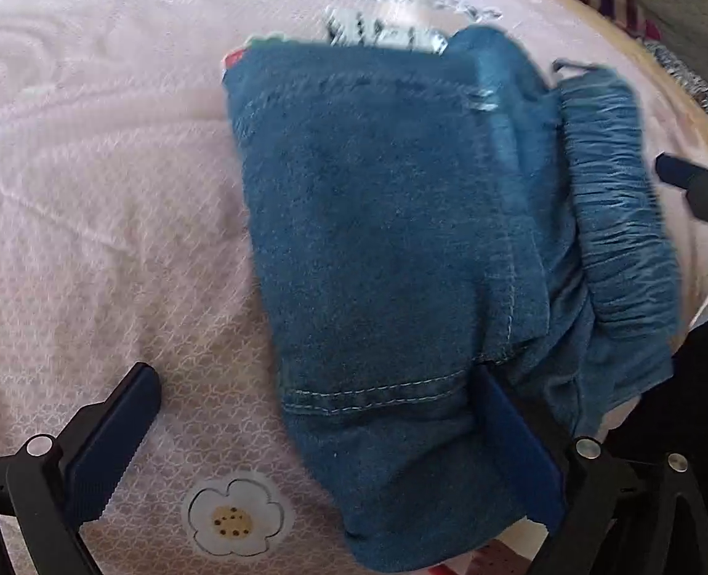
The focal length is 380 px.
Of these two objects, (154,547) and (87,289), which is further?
(87,289)

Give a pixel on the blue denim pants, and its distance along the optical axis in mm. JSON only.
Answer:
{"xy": [391, 253], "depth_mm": 100}

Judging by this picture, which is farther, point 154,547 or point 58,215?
point 58,215

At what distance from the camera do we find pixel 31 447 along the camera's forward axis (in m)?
0.055

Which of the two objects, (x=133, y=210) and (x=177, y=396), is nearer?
(x=177, y=396)

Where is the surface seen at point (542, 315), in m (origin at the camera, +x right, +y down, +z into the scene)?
(0.057, 0.009, 0.105)

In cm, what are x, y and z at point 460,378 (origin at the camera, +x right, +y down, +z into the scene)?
(3.0, 2.5, 10.2)

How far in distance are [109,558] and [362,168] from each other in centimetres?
14.8

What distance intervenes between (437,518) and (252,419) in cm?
6.3

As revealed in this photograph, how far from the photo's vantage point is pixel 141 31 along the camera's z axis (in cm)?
18.1

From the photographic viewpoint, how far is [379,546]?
0.293 ft

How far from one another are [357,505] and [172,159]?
0.147 metres

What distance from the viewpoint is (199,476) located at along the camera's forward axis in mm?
98

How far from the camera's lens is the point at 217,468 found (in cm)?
10.0

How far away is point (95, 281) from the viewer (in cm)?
11.1

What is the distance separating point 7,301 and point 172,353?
7.2 cm

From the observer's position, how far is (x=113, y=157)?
0.134 metres

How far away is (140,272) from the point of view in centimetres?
11.7
